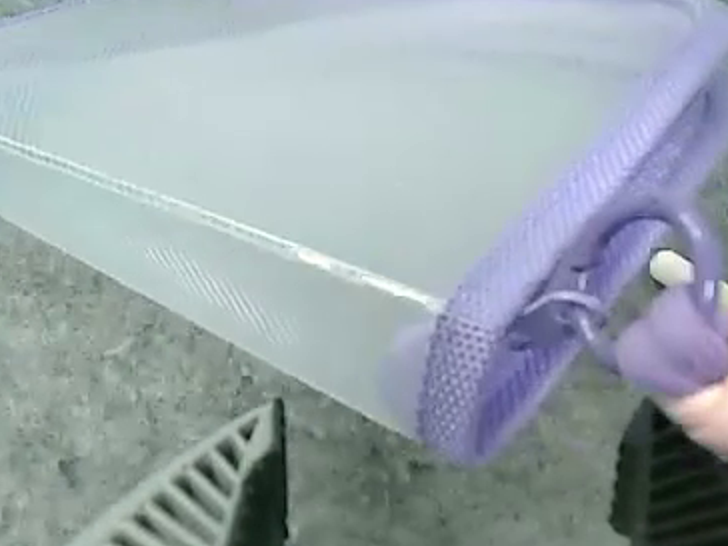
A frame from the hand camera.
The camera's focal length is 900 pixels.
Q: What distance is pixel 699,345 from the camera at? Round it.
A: I'd estimate 0.12 meters.
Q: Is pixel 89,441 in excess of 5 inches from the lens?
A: yep
